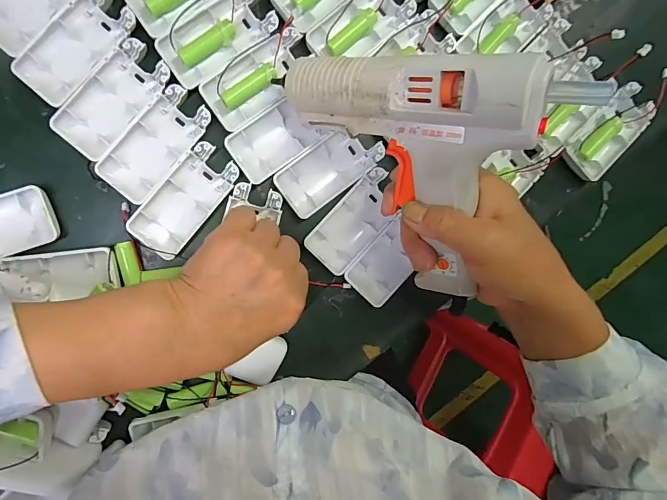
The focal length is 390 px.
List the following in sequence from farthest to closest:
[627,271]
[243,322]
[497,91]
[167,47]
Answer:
[627,271], [167,47], [243,322], [497,91]

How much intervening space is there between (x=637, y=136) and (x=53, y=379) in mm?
502

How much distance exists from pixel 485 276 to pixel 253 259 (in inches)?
5.94

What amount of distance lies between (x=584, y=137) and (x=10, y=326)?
0.462 metres

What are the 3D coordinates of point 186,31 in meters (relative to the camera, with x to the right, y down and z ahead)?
(-0.118, -0.174, 0.302)

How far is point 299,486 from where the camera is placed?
246mm

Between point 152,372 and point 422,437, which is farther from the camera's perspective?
point 422,437

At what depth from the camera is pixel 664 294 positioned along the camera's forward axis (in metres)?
1.426

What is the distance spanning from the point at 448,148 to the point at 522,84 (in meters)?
0.054

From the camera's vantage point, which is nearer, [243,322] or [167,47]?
[243,322]

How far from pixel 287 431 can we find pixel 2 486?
0.223m

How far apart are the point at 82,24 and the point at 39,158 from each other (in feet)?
0.364

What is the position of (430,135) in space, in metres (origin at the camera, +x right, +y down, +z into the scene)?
(0.061, -0.072, 0.254)

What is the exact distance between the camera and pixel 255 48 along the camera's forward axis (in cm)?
31.3

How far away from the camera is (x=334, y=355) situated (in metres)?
0.357

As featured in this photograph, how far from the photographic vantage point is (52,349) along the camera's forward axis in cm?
19.6

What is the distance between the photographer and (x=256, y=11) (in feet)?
1.060

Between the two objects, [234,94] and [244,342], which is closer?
[244,342]

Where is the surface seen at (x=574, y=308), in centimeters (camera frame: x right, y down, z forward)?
(15.6, 3.8, 26.9)

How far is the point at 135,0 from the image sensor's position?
0.954 feet

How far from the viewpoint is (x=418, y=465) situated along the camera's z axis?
0.897 feet

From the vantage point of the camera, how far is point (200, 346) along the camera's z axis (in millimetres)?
227

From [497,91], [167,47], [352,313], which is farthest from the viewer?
[352,313]
